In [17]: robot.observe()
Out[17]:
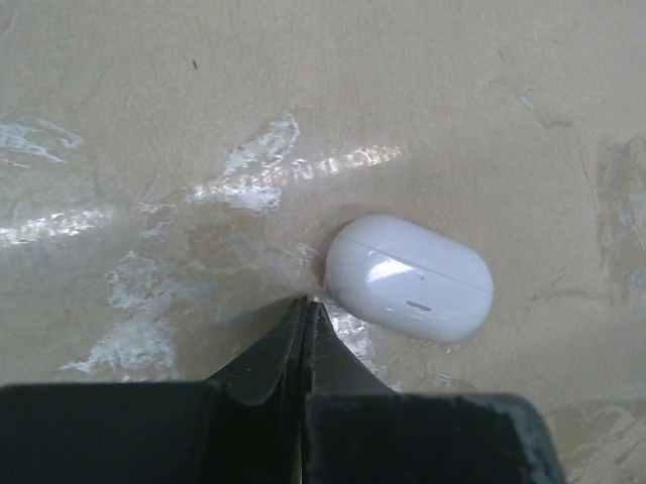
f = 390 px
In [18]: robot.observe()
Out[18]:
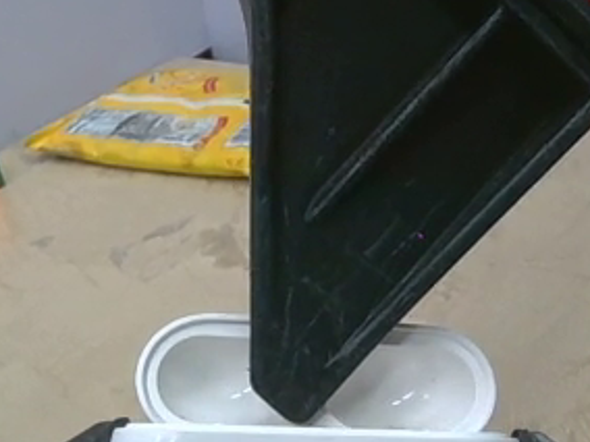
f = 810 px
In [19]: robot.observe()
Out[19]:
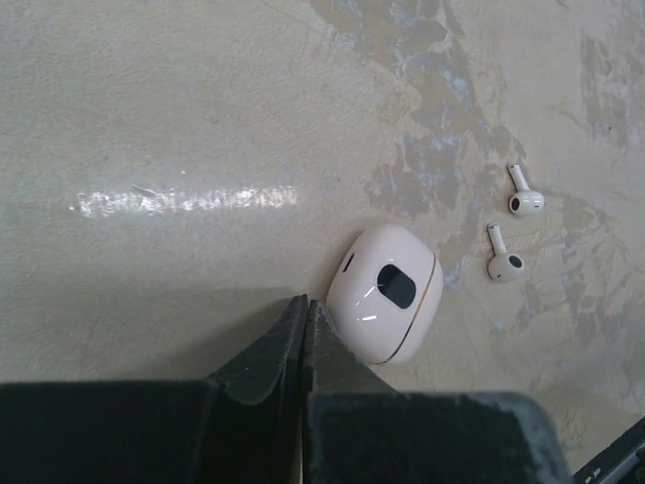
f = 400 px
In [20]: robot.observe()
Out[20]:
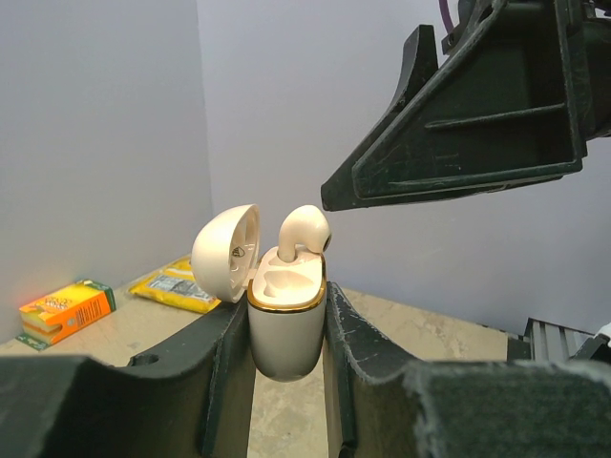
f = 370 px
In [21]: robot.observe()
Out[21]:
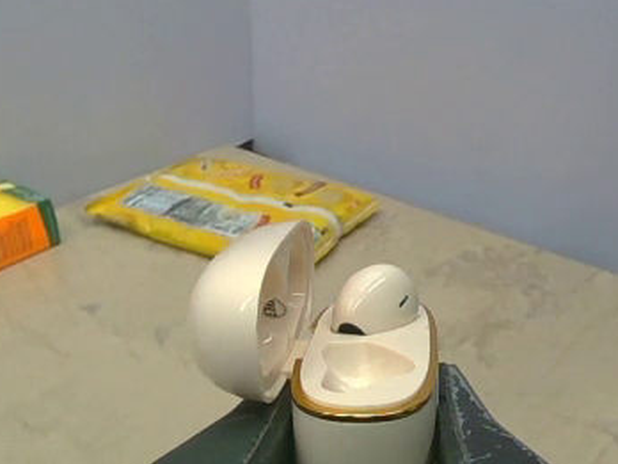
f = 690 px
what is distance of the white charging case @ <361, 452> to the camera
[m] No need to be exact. approx. 0.10 meters
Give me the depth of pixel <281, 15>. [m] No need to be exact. approx. 0.86 meters
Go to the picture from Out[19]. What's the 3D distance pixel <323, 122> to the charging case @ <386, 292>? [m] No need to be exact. approx. 0.07 meters
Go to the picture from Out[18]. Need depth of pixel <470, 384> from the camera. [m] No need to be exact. approx. 0.14 meters
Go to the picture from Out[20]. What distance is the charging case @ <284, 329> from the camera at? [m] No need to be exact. approx. 0.10 meters
